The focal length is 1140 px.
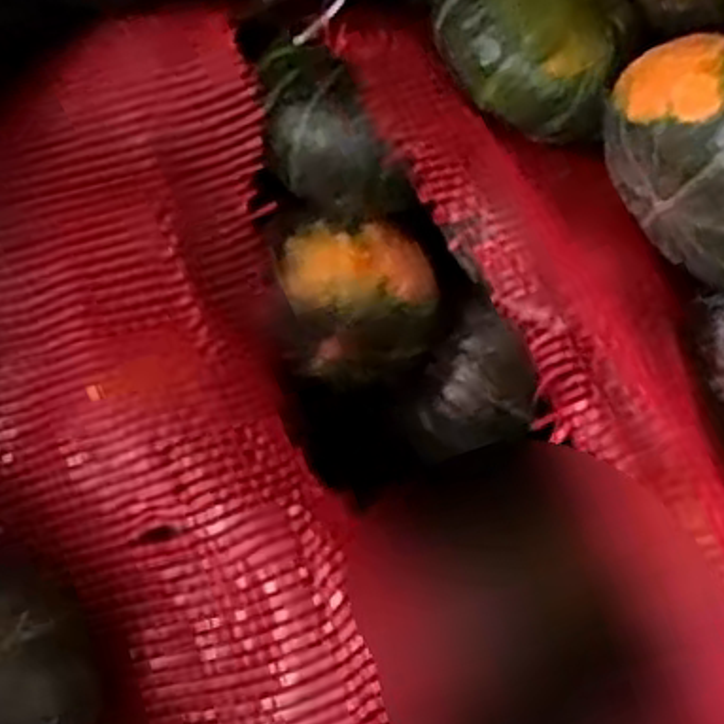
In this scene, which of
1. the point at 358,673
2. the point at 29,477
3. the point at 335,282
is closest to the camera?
the point at 358,673

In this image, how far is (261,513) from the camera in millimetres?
383

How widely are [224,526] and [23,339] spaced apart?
108 mm

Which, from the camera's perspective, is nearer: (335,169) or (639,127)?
(639,127)

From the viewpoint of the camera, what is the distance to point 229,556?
38.4 centimetres

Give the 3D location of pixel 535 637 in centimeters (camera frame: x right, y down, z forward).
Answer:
(6.9, 10.9, 44.8)

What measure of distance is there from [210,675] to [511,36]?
258mm

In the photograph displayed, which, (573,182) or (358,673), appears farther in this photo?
(573,182)

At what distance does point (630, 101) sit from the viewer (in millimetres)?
405

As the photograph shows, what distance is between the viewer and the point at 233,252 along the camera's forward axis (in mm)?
462

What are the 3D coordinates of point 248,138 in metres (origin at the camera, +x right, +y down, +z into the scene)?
(-0.045, -0.089, 0.451)

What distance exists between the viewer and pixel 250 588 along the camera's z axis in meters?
0.38

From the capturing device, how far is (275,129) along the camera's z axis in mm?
451

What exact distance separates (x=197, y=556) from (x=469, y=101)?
0.20 m

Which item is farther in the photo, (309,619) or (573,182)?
(573,182)

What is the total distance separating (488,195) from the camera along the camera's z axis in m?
0.42

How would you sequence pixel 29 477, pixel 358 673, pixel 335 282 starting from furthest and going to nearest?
pixel 335 282
pixel 29 477
pixel 358 673

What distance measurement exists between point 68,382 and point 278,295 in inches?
3.85

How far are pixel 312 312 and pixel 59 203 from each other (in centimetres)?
11.0

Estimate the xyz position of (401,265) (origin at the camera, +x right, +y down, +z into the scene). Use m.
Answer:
(0.017, -0.041, 0.478)

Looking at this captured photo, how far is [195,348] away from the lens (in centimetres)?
41.7

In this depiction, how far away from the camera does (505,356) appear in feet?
1.63

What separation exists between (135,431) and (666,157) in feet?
0.69
